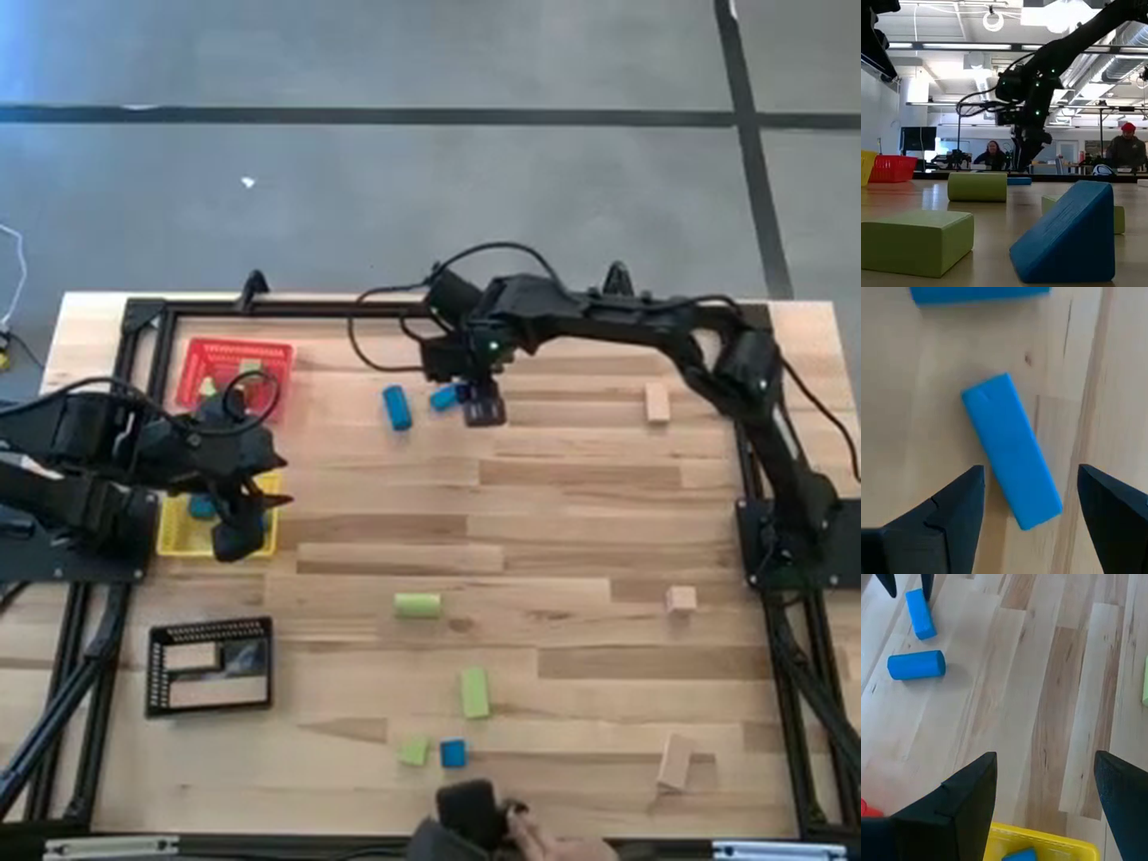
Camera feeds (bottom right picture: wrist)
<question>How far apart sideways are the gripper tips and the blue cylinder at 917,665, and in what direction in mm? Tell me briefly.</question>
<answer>Best guess: 140 mm left.</answer>
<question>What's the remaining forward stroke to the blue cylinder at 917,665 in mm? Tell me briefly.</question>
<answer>216 mm ahead.</answer>
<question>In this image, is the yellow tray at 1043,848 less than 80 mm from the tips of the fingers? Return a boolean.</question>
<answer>false</answer>
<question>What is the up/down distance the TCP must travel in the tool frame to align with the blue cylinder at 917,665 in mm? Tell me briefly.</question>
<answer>Target offset 11 mm up.</answer>
